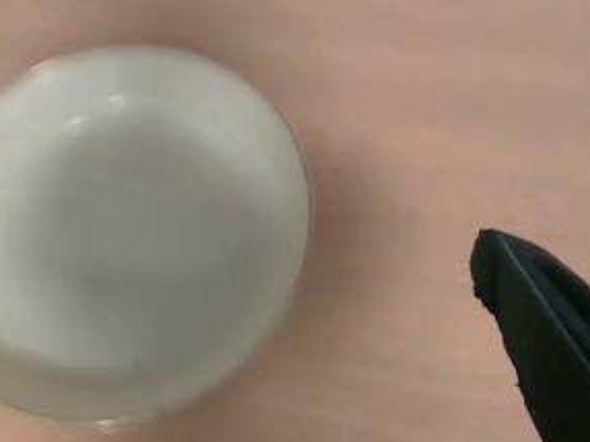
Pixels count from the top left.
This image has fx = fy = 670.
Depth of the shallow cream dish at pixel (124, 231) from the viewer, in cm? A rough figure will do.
roughly 26 centimetres
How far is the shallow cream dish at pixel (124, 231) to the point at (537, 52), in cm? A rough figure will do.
roughly 18 centimetres
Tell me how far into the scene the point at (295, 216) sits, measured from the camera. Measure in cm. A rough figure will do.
roughly 26 centimetres
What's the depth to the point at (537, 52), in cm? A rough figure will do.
roughly 29 centimetres
